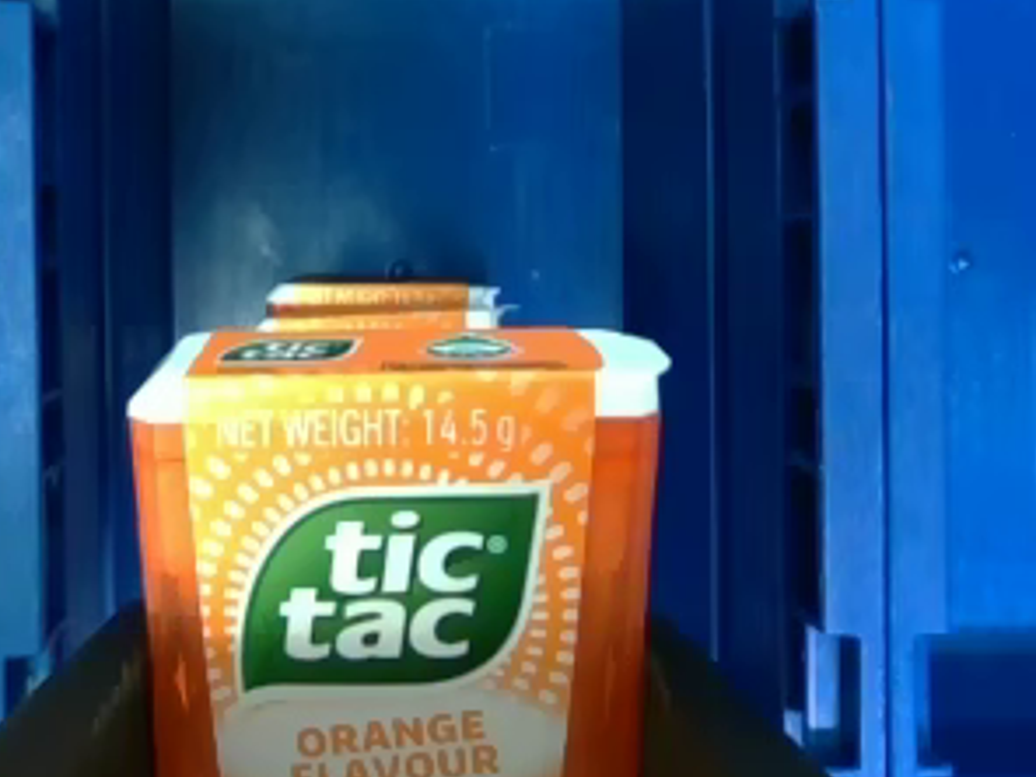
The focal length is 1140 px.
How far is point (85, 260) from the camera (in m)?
0.140
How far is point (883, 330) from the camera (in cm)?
12.3
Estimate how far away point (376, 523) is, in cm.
8.2
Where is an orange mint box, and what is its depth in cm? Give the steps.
Position in the image: (393, 477)
Edges: (148, 607), (645, 607)
Apparent size = 645 - 148 = 497 px
Real size ~ 3.6 cm
Depth = focal length * real size / apparent size = 1140 * 3.6 / 497 = 8.3 cm
